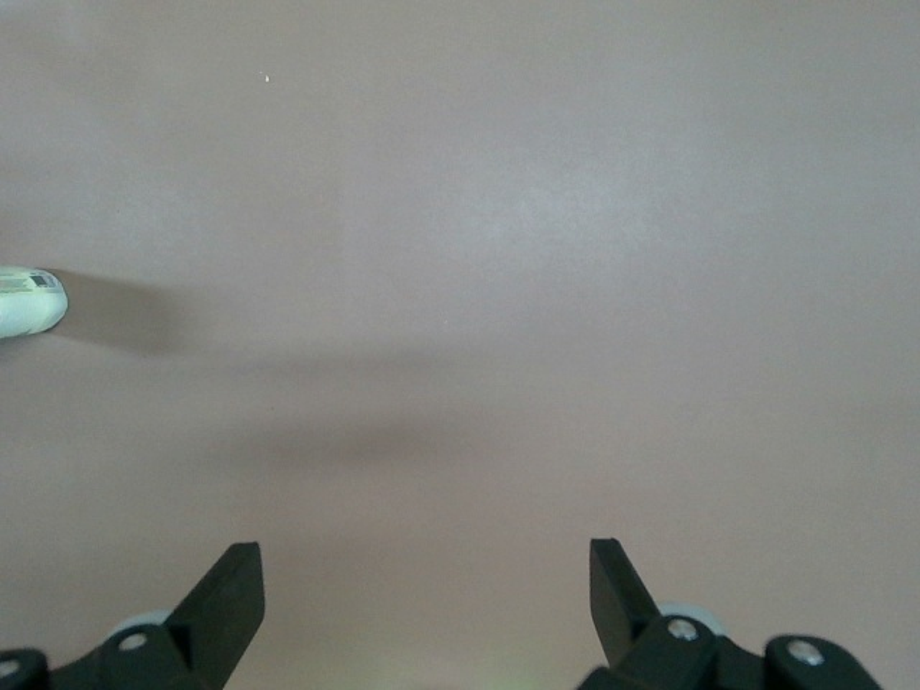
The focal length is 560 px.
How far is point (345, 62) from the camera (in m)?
0.591
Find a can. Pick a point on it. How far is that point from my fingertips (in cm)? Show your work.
Where the fingertips would meet: at (426, 549), depth ≈ 16.4 cm
Can: at (28, 302), depth ≈ 56.5 cm
Ahead = object depth − fingertip depth = 56.5 − 16.4 = 40.1 cm
Right of the fingertips ≈ -43.5 cm
Down from the fingertips ≈ -10.6 cm
Total distance = √(ahead² + right² + down²) = √(40.1² + (-43.5)² + (-10.6)²) = 60.1 cm
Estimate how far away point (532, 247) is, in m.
0.618
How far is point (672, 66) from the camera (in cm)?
58.9
